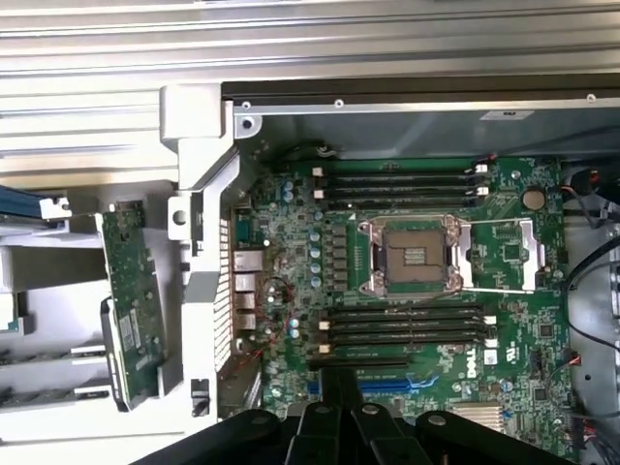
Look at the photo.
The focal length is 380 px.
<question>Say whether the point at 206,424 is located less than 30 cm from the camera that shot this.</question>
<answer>yes</answer>
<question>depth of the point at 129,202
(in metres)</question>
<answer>Its depth is about 0.325 m.</answer>
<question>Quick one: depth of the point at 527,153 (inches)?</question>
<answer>That's 13.6 in.</answer>
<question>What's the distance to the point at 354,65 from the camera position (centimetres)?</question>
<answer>Depth: 37.5 cm.</answer>
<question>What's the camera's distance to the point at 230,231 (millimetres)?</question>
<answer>Roughly 320 mm from the viewpoint.</answer>
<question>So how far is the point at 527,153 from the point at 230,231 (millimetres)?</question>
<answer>That's roughly 276 mm.</answer>
